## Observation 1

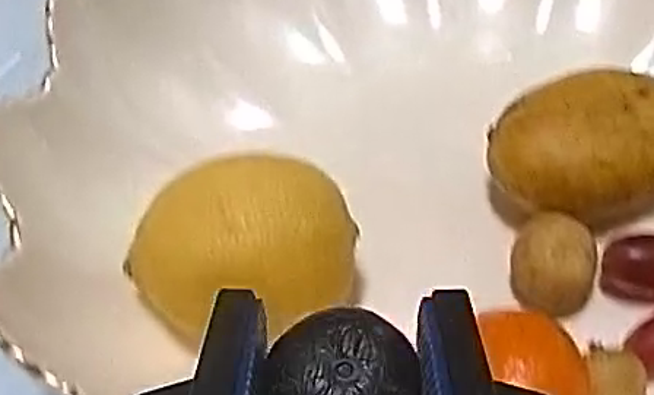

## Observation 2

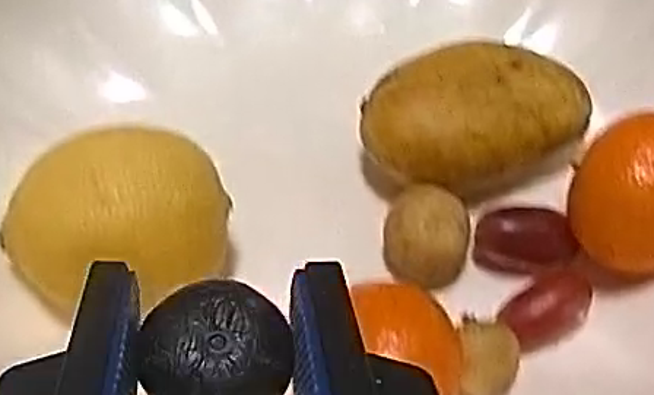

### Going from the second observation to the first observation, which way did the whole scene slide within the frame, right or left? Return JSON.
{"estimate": "right"}

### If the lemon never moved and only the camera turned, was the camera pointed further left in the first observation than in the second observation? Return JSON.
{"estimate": "yes"}

